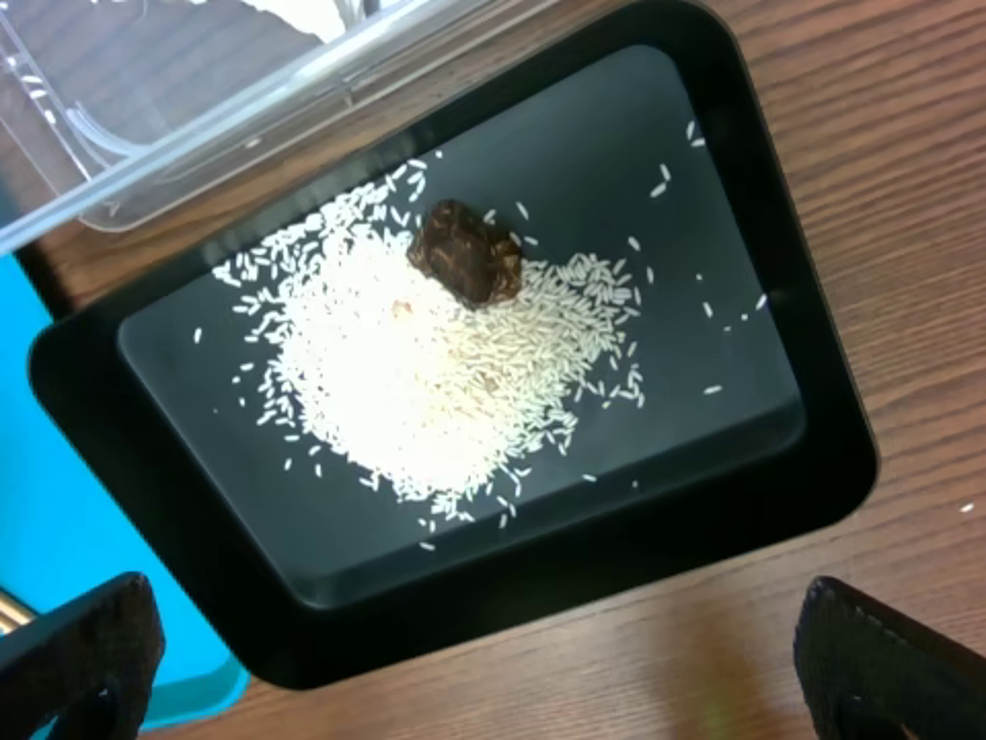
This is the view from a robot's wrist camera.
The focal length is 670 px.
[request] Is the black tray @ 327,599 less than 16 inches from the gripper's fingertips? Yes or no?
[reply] Yes
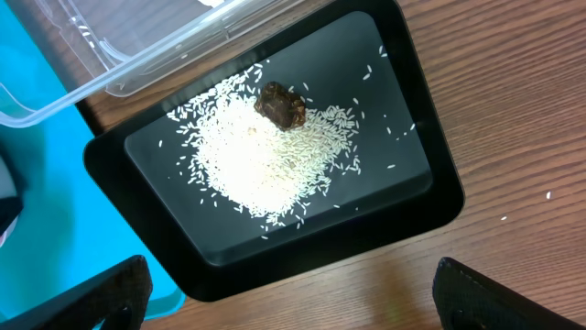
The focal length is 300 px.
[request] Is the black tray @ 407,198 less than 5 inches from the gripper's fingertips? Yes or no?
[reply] No
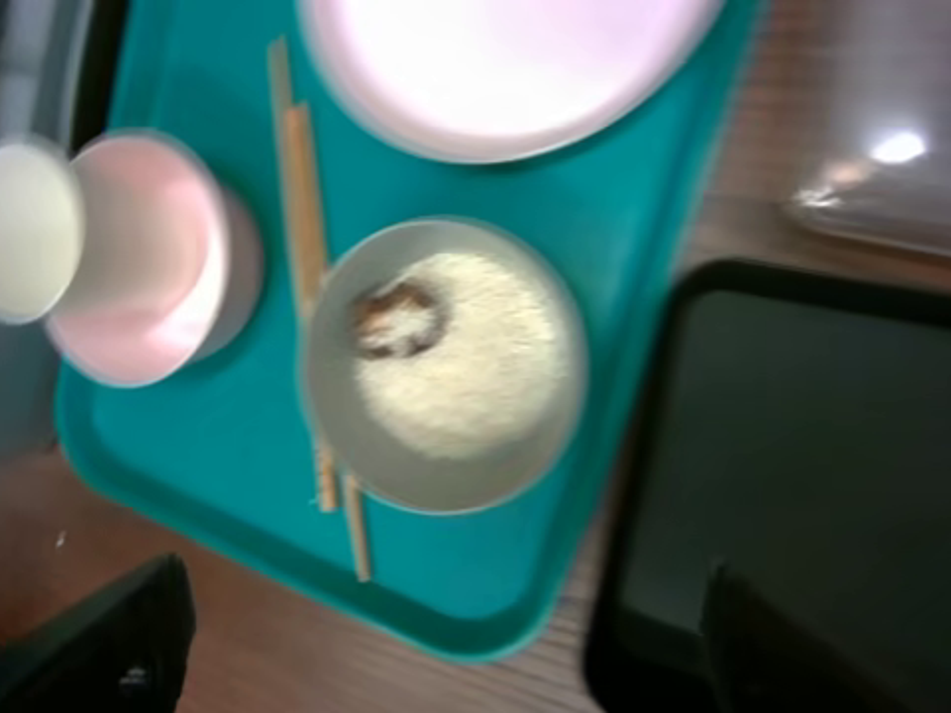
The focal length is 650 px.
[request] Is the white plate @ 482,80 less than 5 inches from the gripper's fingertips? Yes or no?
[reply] No
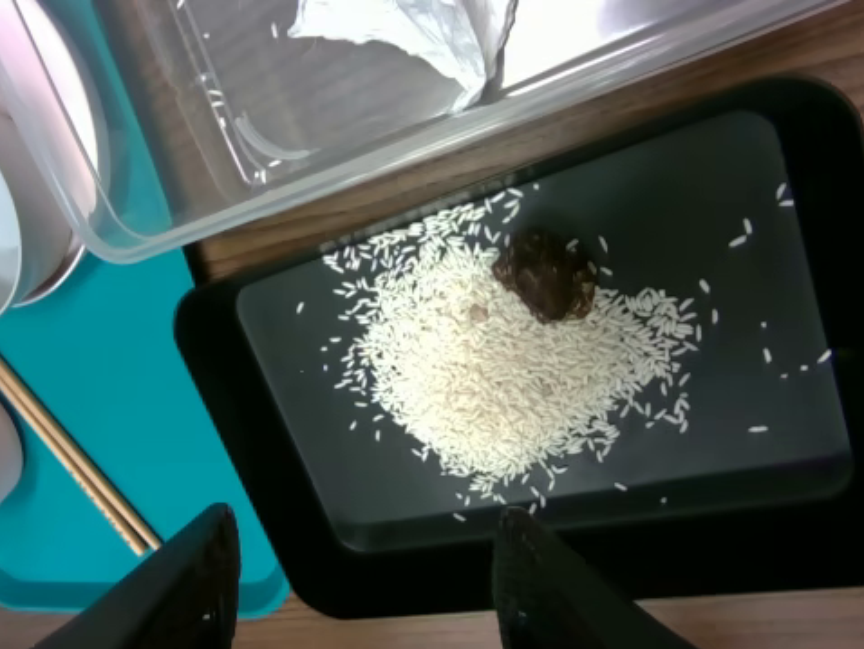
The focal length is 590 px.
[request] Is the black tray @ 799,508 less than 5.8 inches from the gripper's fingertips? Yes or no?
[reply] No
